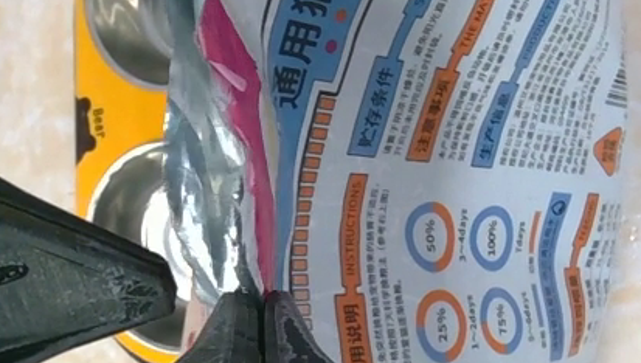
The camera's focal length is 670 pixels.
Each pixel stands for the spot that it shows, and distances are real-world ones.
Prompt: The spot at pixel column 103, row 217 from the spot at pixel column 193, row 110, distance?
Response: Roughly 34.2 centimetres

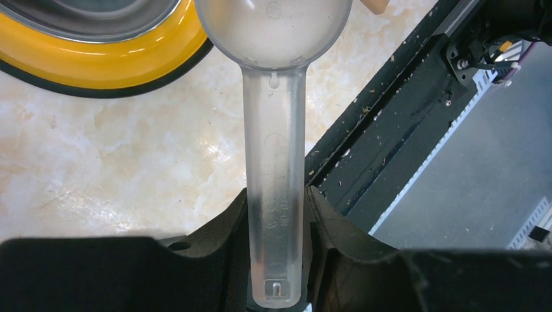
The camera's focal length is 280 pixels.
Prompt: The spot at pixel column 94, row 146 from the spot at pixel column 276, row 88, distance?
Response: Roughly 20.5 centimetres

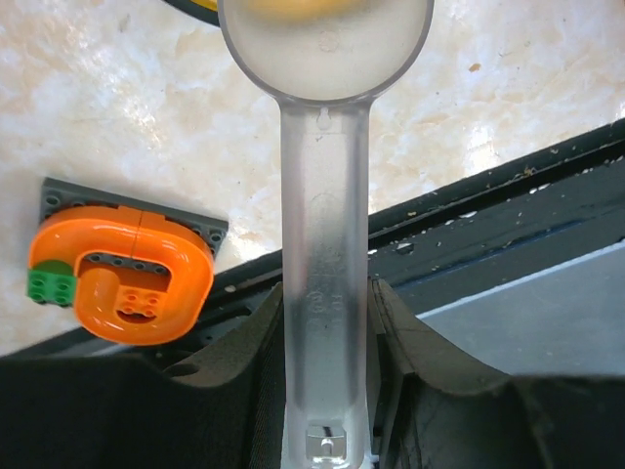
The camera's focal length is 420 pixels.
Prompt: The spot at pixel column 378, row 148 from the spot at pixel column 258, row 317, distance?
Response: Roughly 22.8 centimetres

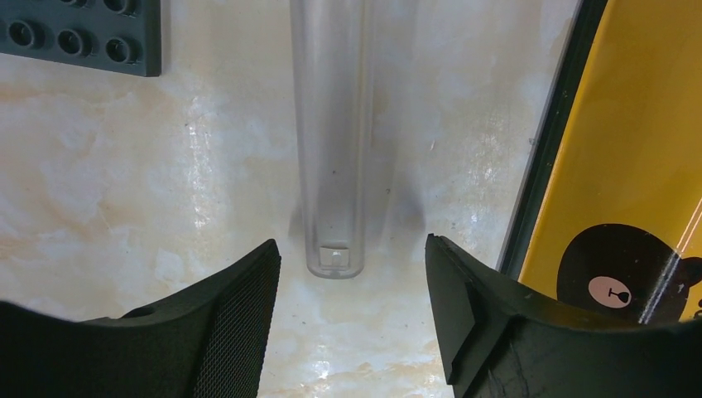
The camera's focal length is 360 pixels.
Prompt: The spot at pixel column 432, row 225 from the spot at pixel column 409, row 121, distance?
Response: Roughly 4.8 centimetres

